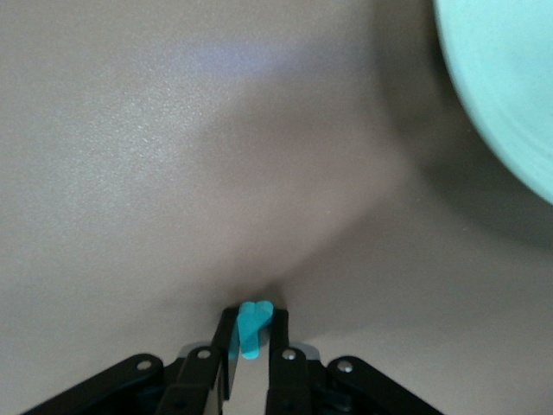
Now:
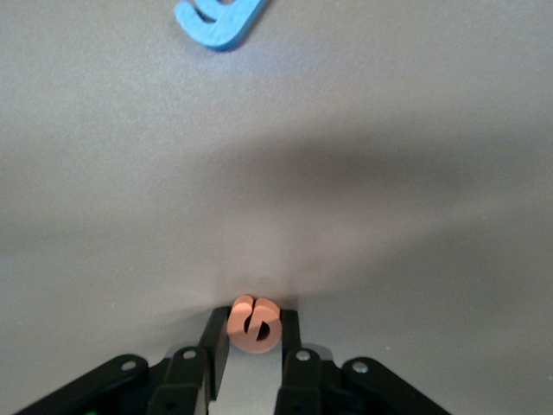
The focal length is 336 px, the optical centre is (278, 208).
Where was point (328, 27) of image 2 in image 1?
[5, 206]
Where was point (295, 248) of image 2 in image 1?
[85, 373]
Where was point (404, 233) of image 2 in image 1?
[160, 331]
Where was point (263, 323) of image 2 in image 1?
moved
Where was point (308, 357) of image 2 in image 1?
on the gripper
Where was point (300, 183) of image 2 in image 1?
[58, 325]
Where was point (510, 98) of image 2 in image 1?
[174, 199]
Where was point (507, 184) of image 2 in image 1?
[217, 264]
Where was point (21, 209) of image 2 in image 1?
out of view
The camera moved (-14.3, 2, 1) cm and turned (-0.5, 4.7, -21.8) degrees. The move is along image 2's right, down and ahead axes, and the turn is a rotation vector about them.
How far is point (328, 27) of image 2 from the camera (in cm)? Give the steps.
Same point in image 1: (5, 206)
Lens distortion: small
With the camera's turn undone = (5, 206) rotated by (0.5, -4.7, 21.8) degrees = (-21, 89)
Disparity in x = -21 - 328 = -349 px
Pixels from centre = -21 - 278 = -299 px
Depth = (focal length · move right - pixels from centre · move ahead) / disparity = (336 · (-14.3) - (-299) · 1) / (-349) = (-4804.8 - (-299)) / (-349) = -4505.8 / (-349) = 12.9 cm
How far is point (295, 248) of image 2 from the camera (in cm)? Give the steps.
Same point in image 1: (85, 373)
Lens distortion: small
With the camera's turn undone = (85, 373) rotated by (0.5, -4.7, 21.8) degrees = (-3, 286)
Disparity in x = -3 - 295 = -298 px
Pixels from centre = -3 - 278 = -281 px
Depth = (focal length · move right - pixels from centre · move ahead) / disparity = (336 · (-14.3) - (-281) · 1) / (-298) = (-4804.8 - (-281)) / (-298) = -4523.8 / (-298) = 15.2 cm
